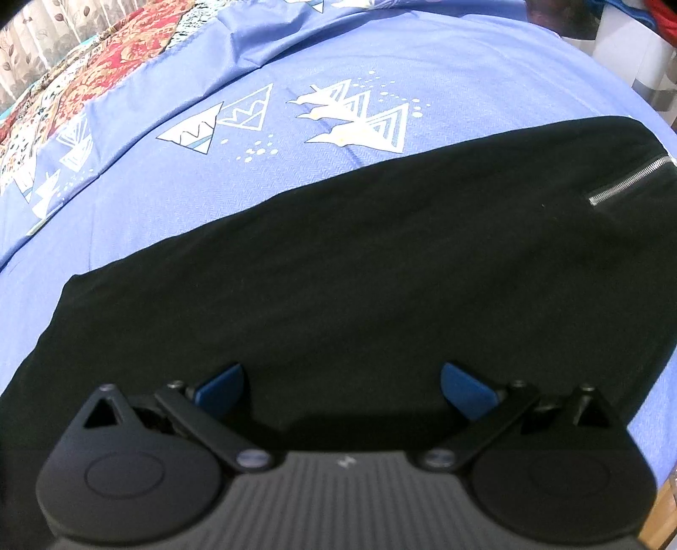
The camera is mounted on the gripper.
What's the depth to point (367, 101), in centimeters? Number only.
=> 24.2
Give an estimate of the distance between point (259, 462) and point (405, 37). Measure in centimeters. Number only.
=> 43.5
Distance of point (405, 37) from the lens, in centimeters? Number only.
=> 29.5
